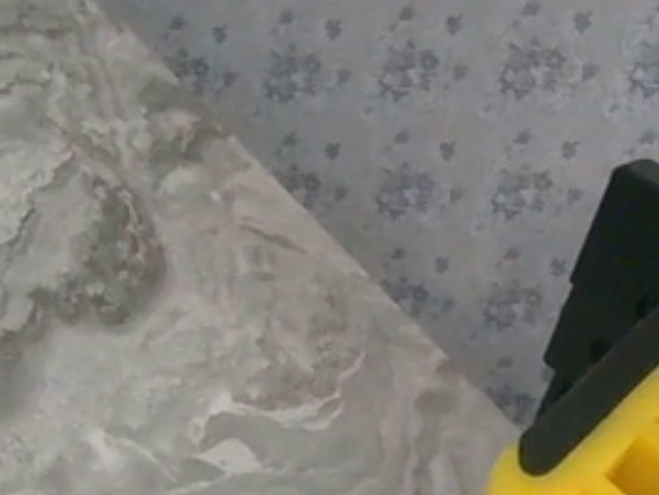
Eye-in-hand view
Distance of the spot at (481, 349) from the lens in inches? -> around 29.1 inches
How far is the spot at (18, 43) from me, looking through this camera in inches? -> around 23.1 inches
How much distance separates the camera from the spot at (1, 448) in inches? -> around 15.7 inches
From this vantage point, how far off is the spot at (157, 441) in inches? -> around 17.8 inches
